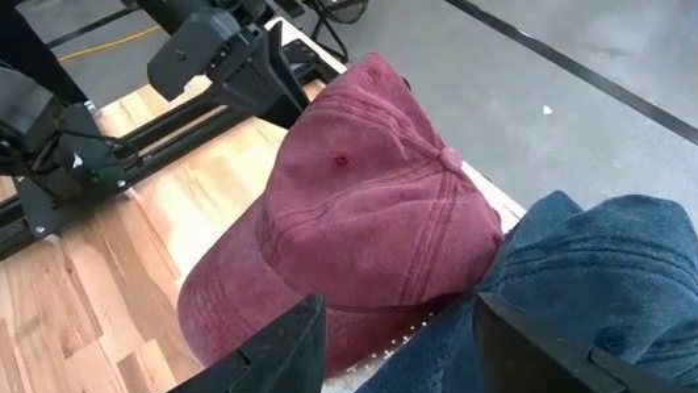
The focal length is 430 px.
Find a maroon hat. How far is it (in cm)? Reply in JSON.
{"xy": [367, 230], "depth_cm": 22.7}
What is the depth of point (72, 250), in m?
0.516
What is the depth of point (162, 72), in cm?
23.6
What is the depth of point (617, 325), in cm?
14.0
